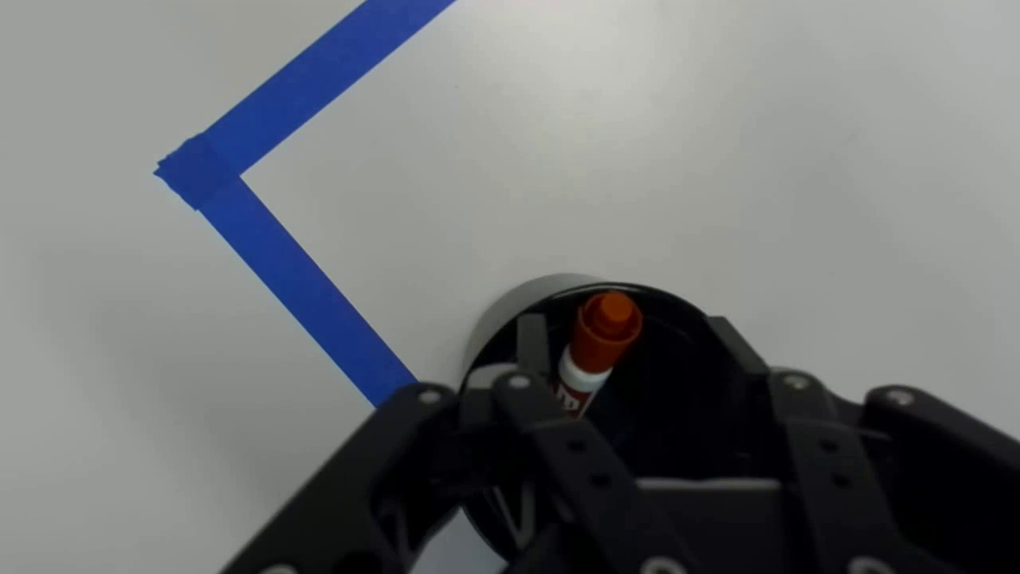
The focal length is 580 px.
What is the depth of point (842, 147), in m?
0.277
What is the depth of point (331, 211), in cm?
26.7
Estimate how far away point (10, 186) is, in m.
0.258
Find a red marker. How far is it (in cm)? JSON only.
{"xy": [607, 328], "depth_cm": 16.9}
